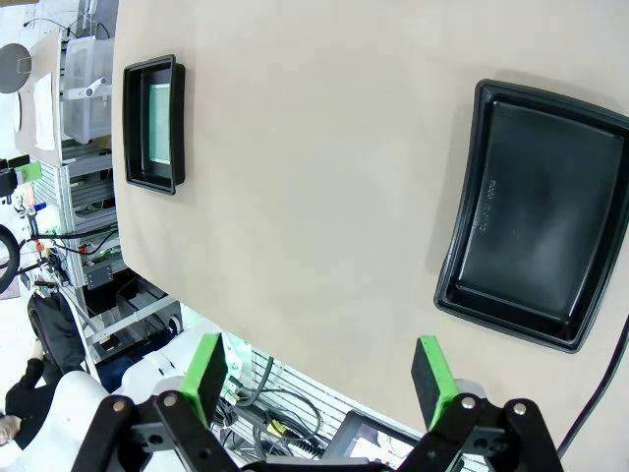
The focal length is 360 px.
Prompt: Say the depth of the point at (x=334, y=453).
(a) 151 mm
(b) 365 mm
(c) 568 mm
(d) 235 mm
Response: c

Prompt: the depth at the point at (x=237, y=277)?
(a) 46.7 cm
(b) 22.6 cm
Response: a

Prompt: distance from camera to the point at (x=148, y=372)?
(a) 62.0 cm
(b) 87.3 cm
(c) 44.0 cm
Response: a

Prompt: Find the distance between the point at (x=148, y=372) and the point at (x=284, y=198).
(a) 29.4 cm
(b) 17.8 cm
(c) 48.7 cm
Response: c

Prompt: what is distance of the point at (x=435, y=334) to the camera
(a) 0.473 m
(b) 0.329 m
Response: b

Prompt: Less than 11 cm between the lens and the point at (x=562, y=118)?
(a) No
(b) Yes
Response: a

